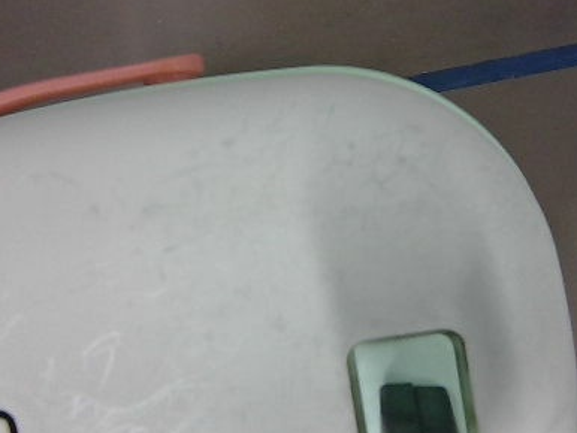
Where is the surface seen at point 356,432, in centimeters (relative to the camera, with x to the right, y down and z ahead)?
(1.5, 4.8, 15.7)

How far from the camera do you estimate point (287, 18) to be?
320 millimetres

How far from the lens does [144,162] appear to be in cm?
15.7

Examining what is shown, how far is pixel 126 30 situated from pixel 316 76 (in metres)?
0.202

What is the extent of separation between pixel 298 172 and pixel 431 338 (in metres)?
0.046

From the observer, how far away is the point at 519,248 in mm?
151

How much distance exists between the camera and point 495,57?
1.008 feet

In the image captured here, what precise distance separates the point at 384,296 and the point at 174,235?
1.89 inches

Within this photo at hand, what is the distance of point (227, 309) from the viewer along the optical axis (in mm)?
156

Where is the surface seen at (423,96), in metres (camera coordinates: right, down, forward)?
(0.032, -0.028, 0.159)

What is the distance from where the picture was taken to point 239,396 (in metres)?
0.159

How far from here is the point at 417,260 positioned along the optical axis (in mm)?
148

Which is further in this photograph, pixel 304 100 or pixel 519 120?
pixel 519 120

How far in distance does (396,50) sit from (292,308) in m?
0.195

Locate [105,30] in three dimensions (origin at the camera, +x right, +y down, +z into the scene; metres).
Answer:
(-0.087, -0.089, 0.337)

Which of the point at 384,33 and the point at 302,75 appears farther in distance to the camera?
the point at 384,33

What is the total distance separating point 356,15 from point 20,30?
162mm

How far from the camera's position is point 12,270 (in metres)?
0.164

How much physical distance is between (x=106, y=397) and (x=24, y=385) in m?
0.019

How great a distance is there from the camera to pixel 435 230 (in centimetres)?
14.8
